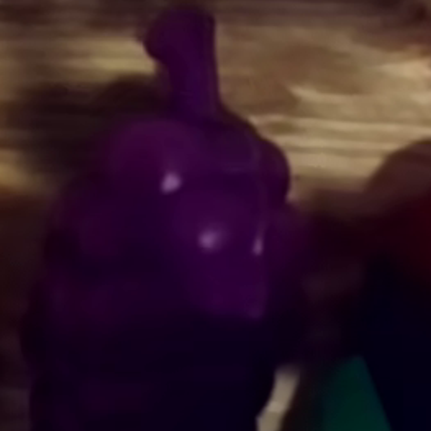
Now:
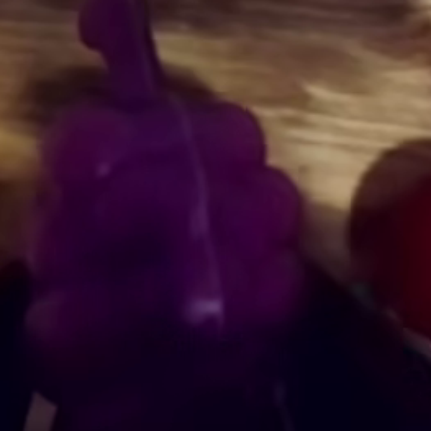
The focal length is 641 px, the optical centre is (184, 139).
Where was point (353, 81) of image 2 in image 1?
[344, 79]
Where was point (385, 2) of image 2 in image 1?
out of view
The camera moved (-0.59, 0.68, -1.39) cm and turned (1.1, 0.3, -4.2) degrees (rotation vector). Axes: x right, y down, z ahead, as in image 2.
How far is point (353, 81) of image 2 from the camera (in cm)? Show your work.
Match in image 1: (344, 79)
Lens distortion: too large to triangulate
Estimated depth ≈ 16.6 cm
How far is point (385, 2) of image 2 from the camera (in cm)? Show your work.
Match in image 1: out of view, so can't triangulate
Estimated depth ≈ 16.1 cm
